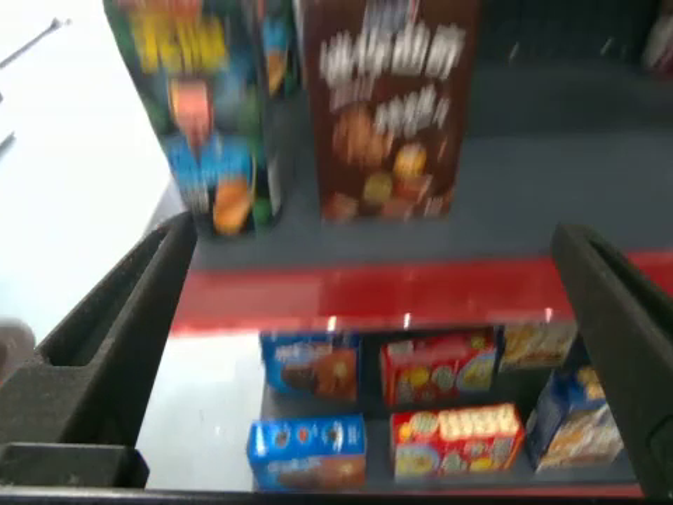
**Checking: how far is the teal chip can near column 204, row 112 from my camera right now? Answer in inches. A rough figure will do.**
Around 10in.

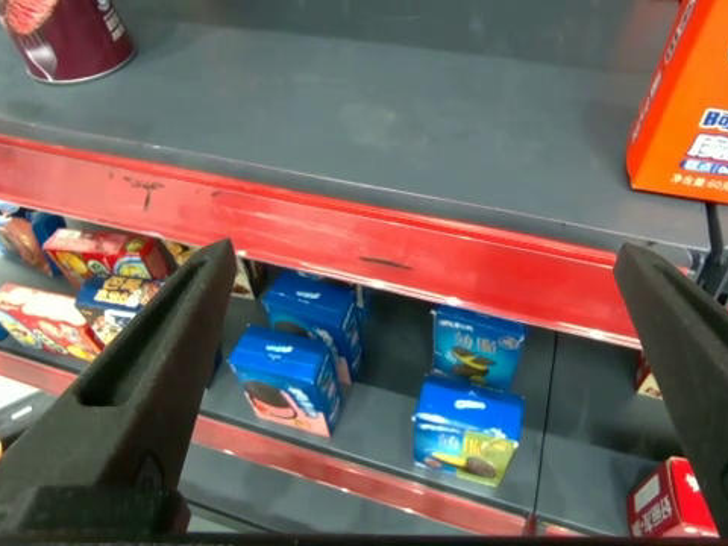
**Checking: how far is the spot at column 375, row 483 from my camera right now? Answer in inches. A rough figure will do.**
Around 23in.

